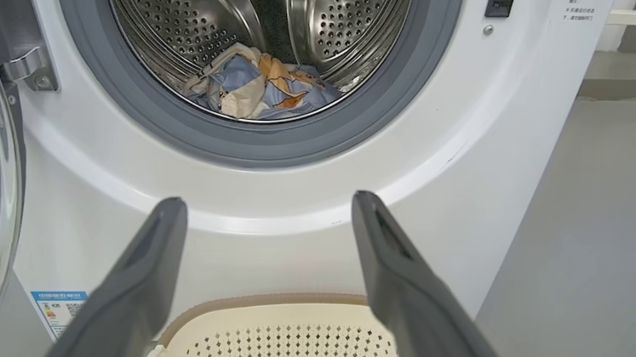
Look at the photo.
Okay, point [381, 91] versus point [300, 291]: which one's closer to the camera?
1. point [381, 91]
2. point [300, 291]
1
Determine the distance from point [300, 291] to point [339, 233].
1. 18.4cm
2. 10.0cm
3. 5.4cm
2
Depth of point [205, 297] from the viewer?
1. 48.4cm
2. 73.9cm
1
Give me the range from the camera to point [549, 267].
1. 71.6cm
2. 39.3cm
1
which of point [506, 195] and point [546, 20] does the camera see from farther away
1. point [506, 195]
2. point [546, 20]
1
Guess how far point [339, 233] is from the lens.
1. 73.0cm
2. 118.3cm
3. 45.0cm
3
Point [205, 297] to point [546, 20], how far?
1. 73.8cm
2. 15.1cm
3. 43.5cm
4. 25.6cm
3
